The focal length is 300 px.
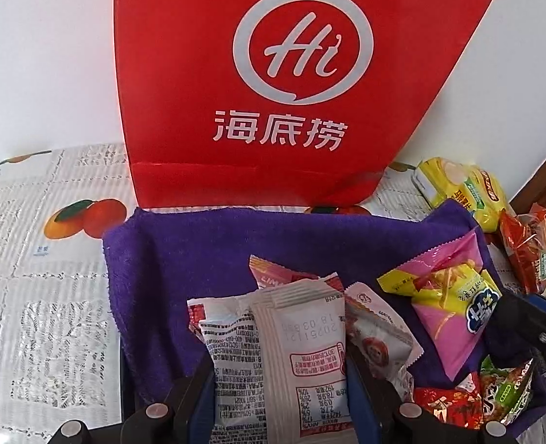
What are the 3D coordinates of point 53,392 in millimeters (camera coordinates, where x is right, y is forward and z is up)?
(-145, 132, -101)

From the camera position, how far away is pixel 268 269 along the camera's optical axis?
0.170 metres

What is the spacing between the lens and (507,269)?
0.311 m

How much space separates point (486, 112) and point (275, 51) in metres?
0.367

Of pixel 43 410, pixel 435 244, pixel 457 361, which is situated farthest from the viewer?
pixel 435 244

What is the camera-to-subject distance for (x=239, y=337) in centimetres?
10.4

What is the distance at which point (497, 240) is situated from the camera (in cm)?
34.8

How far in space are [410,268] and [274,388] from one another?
0.589ft

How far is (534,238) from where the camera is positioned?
0.279 m

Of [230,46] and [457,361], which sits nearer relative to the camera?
[230,46]

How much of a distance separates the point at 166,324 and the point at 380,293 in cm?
16.7

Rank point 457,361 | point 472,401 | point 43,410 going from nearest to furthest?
point 43,410 → point 472,401 → point 457,361

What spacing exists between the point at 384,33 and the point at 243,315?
0.181 meters

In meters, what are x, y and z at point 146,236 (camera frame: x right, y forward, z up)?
(-0.086, 0.193, -0.008)

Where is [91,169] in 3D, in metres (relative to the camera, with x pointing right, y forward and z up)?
(-0.192, 0.276, 0.065)

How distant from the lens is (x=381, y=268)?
0.804 feet

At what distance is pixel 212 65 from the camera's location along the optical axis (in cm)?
16.2

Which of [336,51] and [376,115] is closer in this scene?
[336,51]

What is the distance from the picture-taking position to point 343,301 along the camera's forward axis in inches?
4.55

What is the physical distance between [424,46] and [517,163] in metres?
0.451

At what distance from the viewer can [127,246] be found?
18.0cm

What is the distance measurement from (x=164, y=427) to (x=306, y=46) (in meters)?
0.192

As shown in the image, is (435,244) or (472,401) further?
(435,244)
